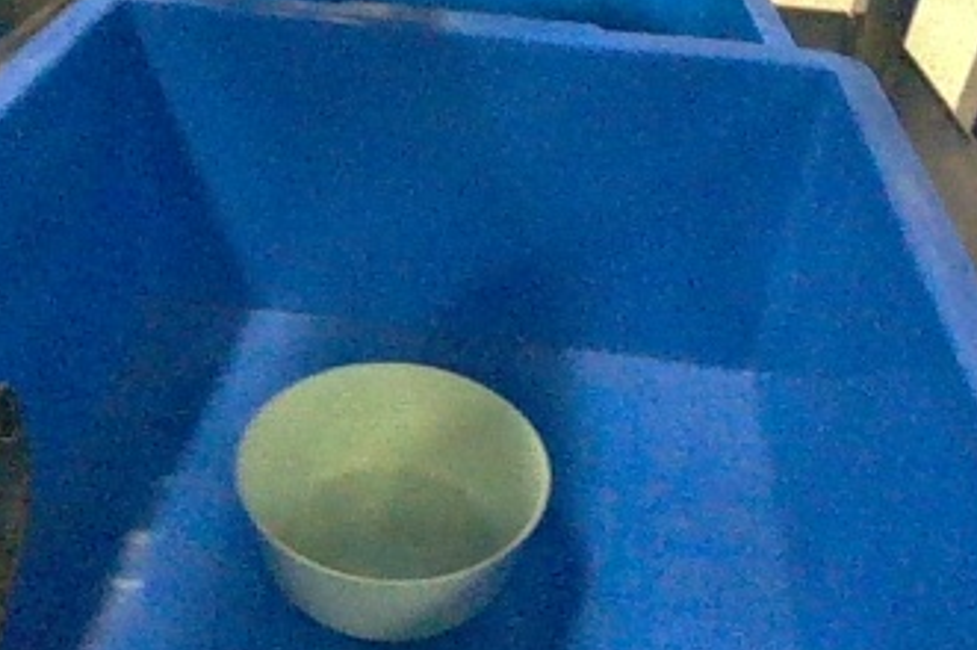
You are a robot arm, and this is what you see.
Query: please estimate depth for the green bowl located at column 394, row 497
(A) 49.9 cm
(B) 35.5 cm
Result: A
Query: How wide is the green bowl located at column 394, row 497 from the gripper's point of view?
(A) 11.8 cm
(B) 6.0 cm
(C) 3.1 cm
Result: A
